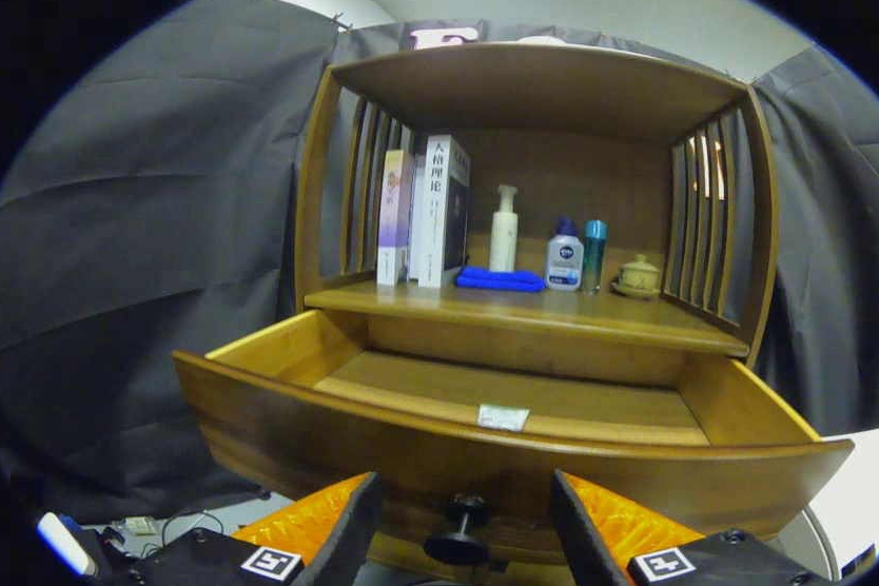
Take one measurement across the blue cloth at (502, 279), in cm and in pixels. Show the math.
True size ≈ 13.0 cm
Opposite edges: (458, 276), (543, 283)
Apparent size = √((543 − 458)² + (283 − 276)²) = 85 px
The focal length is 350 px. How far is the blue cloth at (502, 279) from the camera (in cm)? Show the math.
Depth = focal length × true size ÷ apparent size = 350 × 13.0 ÷ 85 = 53.5 cm
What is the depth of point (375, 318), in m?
0.49
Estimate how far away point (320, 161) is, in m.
0.34
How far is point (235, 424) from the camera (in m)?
0.20
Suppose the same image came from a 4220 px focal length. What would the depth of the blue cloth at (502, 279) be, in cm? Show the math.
Depth = focal length × true size ÷ apparent size = 4220 × 13.0 ÷ 85 = 645.4 cm
